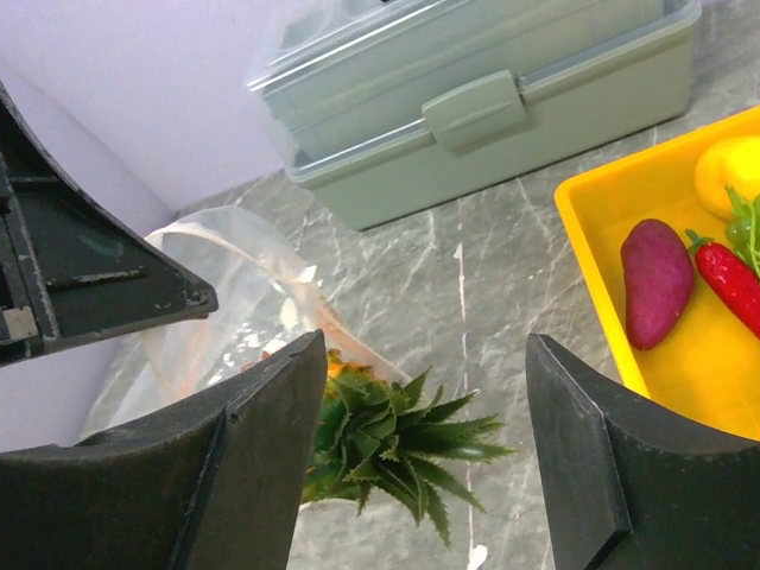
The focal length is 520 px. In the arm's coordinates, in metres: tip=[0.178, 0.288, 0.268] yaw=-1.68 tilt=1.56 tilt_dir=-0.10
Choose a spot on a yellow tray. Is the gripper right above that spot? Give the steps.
Yellow tray: pixel (711, 374)
Going straight down, the gripper lands at: (603, 543)
Gap right in the picture ≈ 0.096 m
Gap up in the picture ≈ 0.102 m
Picture right, in the arm's axes = (cos(yaw), sin(yaw)) = (cos(-1.68), sin(-1.68)) = (-0.109, -0.994)
Picture up, in the arm's axes = (-sin(yaw), cos(yaw)) = (0.994, -0.109)
Move = gap right × picture right + gap up × picture up = 0.096 × (-0.109, -0.994) + 0.102 × (0.994, -0.109) = (0.091, -0.107) m
Goal = tip + move = (0.178, 0.288) + (0.091, -0.107) = (0.269, 0.181) m
Distance to move = √(0.091² + (-0.107)²) = 0.140 m
Lined up (within 0.02 m)? 0.140 ≥ 0.02, so no
